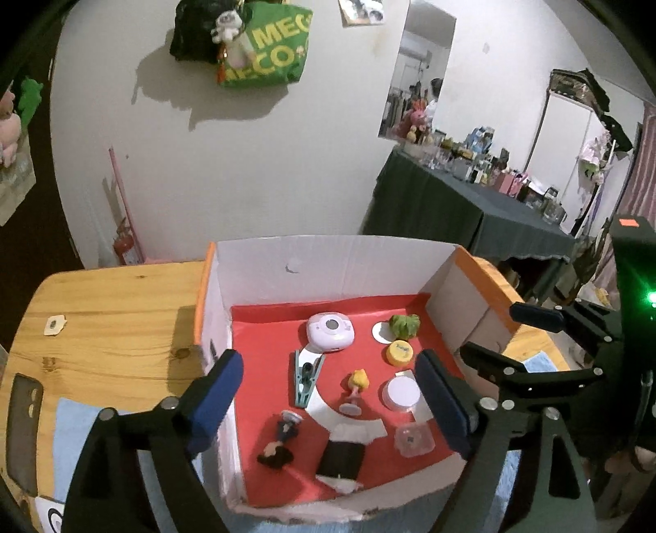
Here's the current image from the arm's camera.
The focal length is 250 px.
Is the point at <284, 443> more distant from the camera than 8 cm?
yes
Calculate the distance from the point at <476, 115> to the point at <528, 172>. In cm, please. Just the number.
75.8
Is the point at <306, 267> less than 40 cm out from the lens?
yes
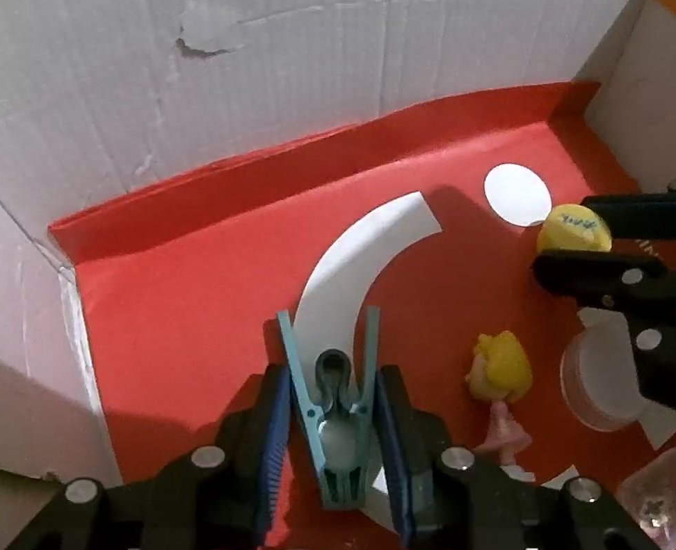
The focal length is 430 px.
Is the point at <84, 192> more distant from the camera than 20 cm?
no
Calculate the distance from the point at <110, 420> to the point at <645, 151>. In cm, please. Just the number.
26.3
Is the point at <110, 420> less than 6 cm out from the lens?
no
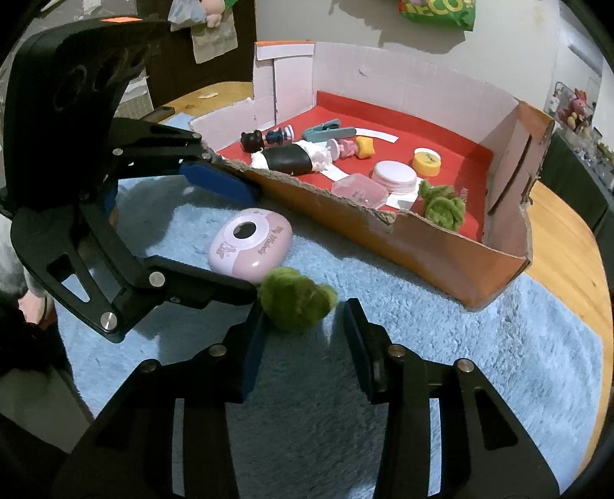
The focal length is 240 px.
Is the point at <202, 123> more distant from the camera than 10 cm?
yes
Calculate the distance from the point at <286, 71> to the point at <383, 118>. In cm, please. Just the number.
13.9
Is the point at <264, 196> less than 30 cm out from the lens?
yes
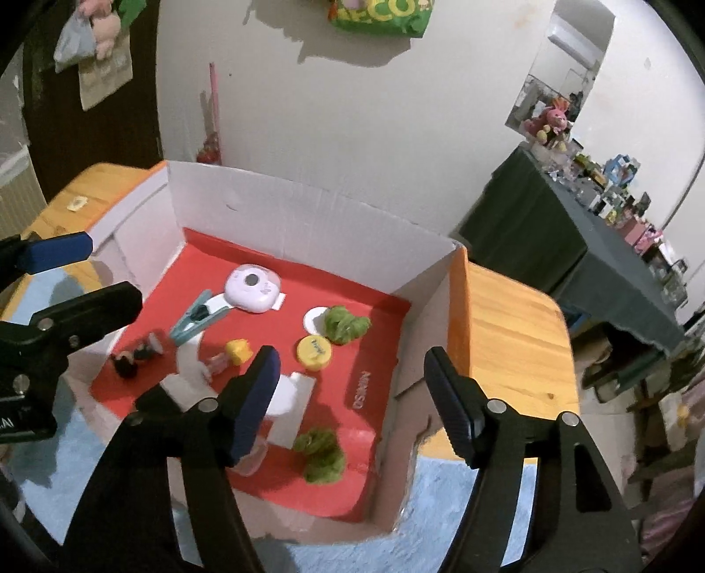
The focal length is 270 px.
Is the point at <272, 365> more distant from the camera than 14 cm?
no
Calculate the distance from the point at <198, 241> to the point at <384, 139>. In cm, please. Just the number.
101.8
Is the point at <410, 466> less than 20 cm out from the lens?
yes
